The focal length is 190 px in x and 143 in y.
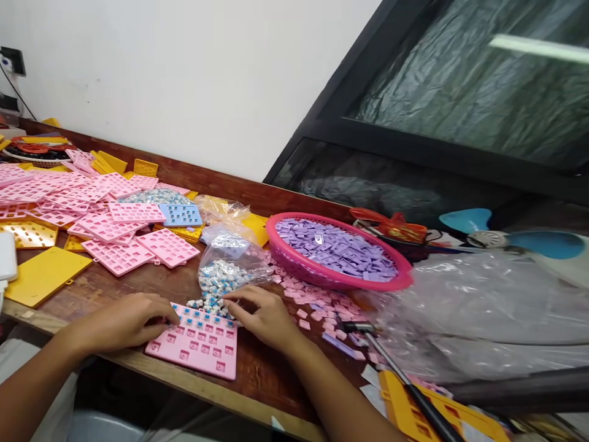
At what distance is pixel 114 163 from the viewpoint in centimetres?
57.8

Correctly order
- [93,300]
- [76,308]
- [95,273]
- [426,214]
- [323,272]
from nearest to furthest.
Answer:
[76,308] → [93,300] → [95,273] → [323,272] → [426,214]

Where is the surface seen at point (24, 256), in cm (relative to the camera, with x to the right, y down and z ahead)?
(-47.7, 9.3, 18.3)

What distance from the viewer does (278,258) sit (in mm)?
594

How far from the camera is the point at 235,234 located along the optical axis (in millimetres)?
431

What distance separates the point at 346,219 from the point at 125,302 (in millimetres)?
846

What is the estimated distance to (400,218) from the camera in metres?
0.930

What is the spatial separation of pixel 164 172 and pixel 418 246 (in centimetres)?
88.4

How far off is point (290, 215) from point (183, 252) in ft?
1.333

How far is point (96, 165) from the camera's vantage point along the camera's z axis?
46.2cm

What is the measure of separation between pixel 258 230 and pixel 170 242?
33.0 cm

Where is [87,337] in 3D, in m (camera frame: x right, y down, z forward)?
(-0.210, 0.179, 0.140)

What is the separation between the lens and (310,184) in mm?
1004

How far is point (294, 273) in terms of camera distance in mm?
565

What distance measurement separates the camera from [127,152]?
1.903ft

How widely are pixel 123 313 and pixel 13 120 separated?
3.625ft

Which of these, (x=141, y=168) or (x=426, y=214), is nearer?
(x=141, y=168)

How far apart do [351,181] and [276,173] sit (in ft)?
1.046

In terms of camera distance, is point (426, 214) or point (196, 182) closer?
point (196, 182)

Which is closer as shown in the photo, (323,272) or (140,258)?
(140,258)

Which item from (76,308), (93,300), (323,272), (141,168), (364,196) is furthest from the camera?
(364,196)

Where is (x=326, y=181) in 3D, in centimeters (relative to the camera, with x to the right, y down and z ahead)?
(11.4, -21.4, 97.9)

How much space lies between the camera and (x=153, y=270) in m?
0.350
